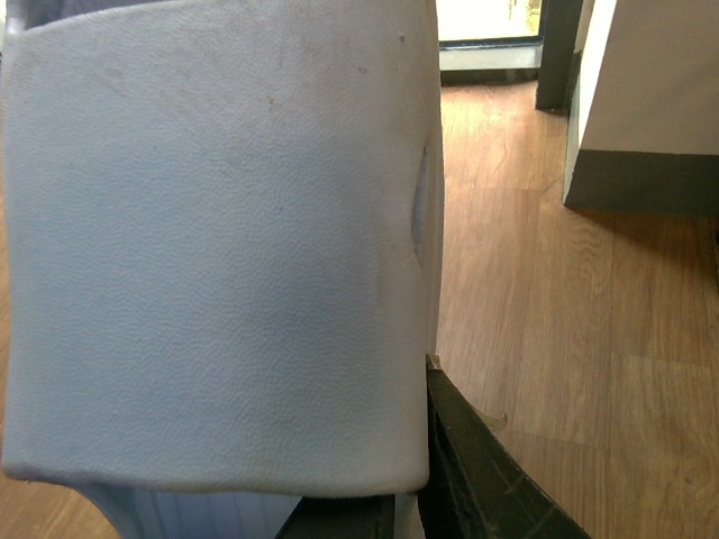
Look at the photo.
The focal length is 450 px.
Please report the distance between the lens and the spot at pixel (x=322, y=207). 6.1 cm
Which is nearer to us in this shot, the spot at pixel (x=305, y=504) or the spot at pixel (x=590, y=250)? the spot at pixel (x=305, y=504)
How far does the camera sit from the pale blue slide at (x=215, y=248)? 5.9 cm
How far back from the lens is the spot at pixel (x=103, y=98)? 6.2 cm
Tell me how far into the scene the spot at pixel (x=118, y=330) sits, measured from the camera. 6.1 cm
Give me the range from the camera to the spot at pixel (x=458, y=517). 6.1 cm
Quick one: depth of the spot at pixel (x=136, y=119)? 6.0 cm
